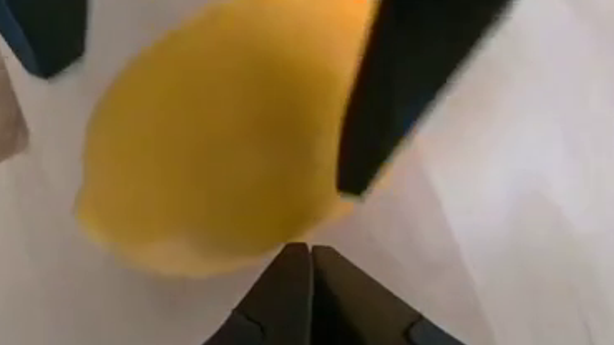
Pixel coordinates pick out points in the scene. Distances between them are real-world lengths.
The vector from pixel (591, 203) to pixel (482, 126) has a length of 0.031 meters.
From where the picture was taken, pixel (576, 329) is about 0.131 meters away.
Along the camera's viewing axis, pixel (123, 160) is 0.107 meters out.
The depth of pixel (538, 120) is 0.134 meters.
Pixel (482, 126) appears at a camera distance of 0.135 meters.
From the lens, pixel (339, 274) is about 0.090 meters away.
Between pixel (357, 95) and pixel (591, 203), the one that comes first in depth is pixel (357, 95).
